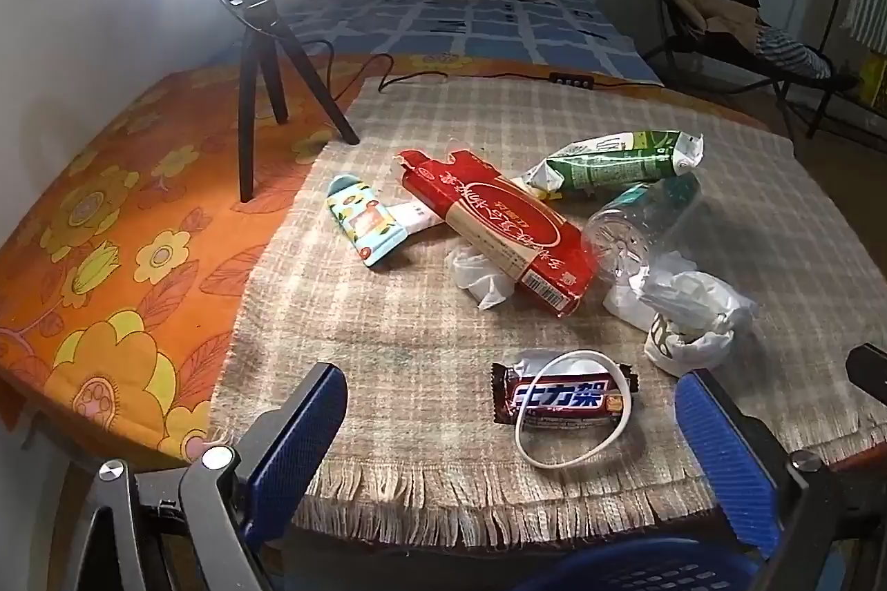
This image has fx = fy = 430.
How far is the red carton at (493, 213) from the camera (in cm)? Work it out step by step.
Real size ≈ 14.8 cm
Endpoints: (414, 150), (586, 286)
Size in the image = √((586 − 414)² + (286 − 150)²) = 219 px
Distance from the camera = focal length × real size / size in the image = 430 × 14.8 / 219 = 29.1 cm
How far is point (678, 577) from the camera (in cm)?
25.8
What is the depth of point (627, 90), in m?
0.635
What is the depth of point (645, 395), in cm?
25.3
